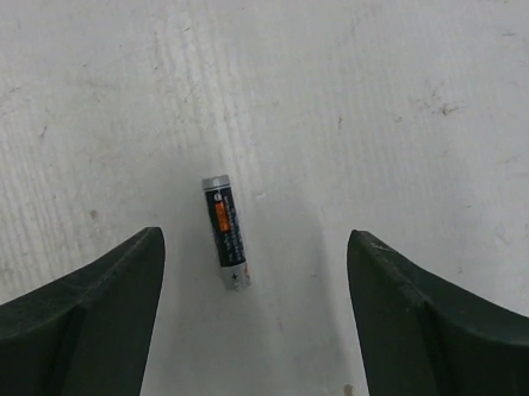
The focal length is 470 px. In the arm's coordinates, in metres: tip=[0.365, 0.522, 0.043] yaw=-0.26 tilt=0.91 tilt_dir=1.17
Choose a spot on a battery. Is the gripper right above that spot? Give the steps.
Battery: at (216, 188)
Going straight down, the gripper lands at: (242, 233)
Gap right in the picture ≈ -0.010 m
Gap up in the picture ≈ 0.017 m
Picture right, in the arm's axes = (cos(yaw), sin(yaw)) = (cos(-0.26), sin(-0.26)) = (0.966, -0.257)
Picture up, in the arm's axes = (-sin(yaw), cos(yaw)) = (0.257, 0.966)
Move = gap right × picture right + gap up × picture up = -0.010 × (0.966, -0.257) + 0.017 × (0.257, 0.966) = (-0.005, 0.019) m
New position = tip + move = (0.365, 0.522) + (-0.005, 0.019) = (0.360, 0.541) m
Distance to move = √((-0.005)² + 0.019²) = 0.01965 m
Lined up (within 0.02 m)? 0.01965 < 0.02, so yes
